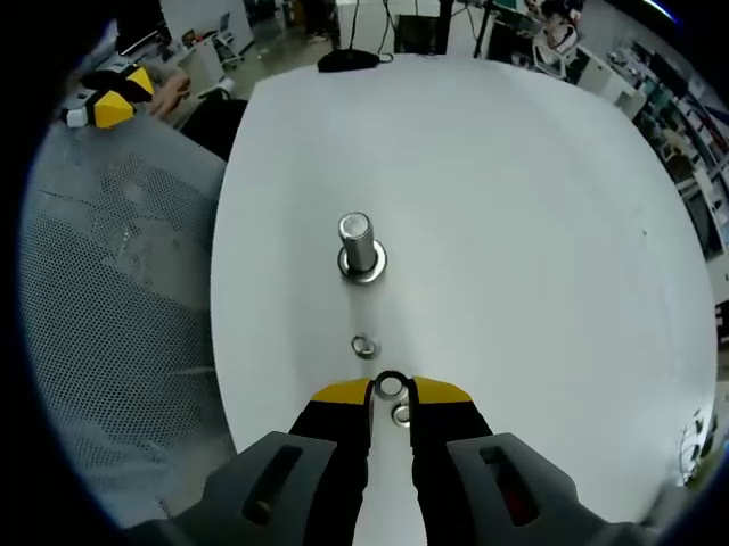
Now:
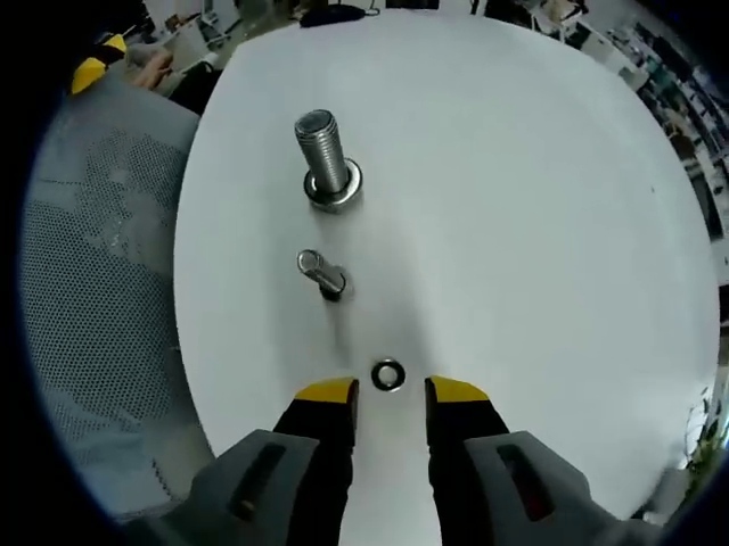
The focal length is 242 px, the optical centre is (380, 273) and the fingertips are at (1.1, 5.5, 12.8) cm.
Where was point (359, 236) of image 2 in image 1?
[383, 303]
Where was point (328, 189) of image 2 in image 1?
[359, 268]
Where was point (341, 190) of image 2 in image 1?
[369, 269]
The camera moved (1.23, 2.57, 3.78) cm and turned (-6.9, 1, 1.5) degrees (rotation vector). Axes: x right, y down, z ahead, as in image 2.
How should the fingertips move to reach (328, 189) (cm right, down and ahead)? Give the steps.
In image 1: (359, 268)
Lens distortion: too large to triangulate
Depth by eye ≈ 13.3 cm
Right of the camera ≈ -3.0 cm
Down from the camera ≈ -4.9 cm
Offset = (right, down, depth) − fingertips = (-3.0, -4.9, 13.3) − (1.1, 5.5, 12.8) = (-4.1, -10.4, 0.5) cm
Is that point where the fingertips would close? no
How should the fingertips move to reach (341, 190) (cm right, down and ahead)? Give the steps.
In image 1: (369, 269)
Lens distortion: too large to triangulate
Depth by eye ≈ 13.7 cm
Right of the camera ≈ -2.4 cm
Down from the camera ≈ -4.9 cm
Offset = (right, down, depth) − fingertips = (-2.4, -4.9, 13.7) − (1.1, 5.5, 12.8) = (-3.5, -10.4, 0.9) cm
Is that point where the fingertips would close? no
